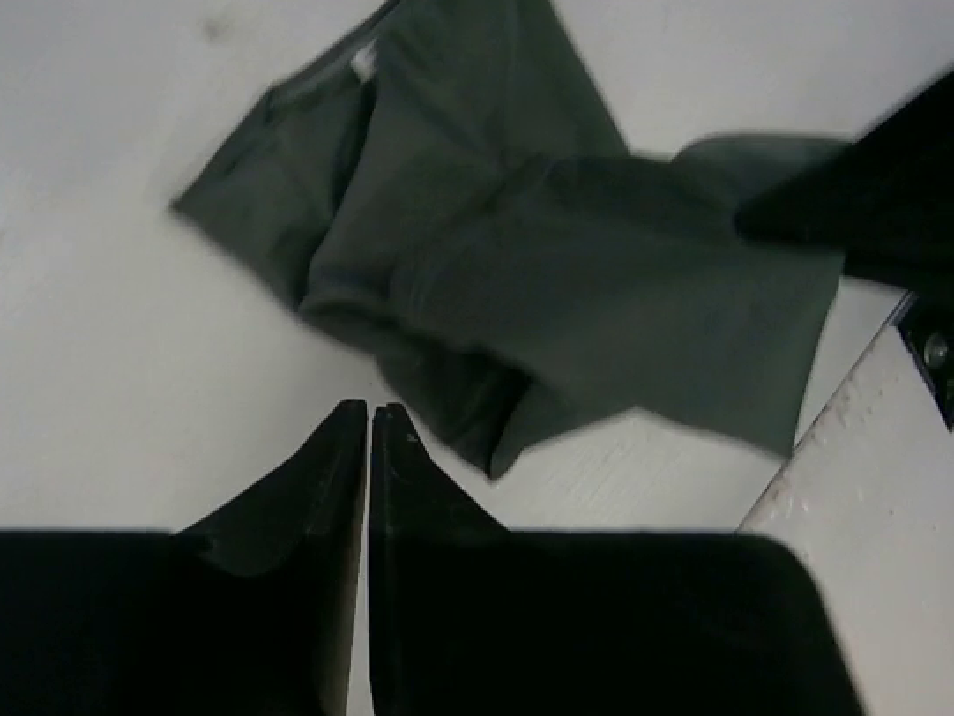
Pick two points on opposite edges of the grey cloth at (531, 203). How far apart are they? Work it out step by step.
Physical size ≈ 25.5 cm
Edges: (339, 44), (796, 422)
Size in pixels = √((796 − 339)² + (422 − 44)²) = 593 px
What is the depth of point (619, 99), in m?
0.405
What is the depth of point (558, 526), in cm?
40.4
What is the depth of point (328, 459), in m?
0.106
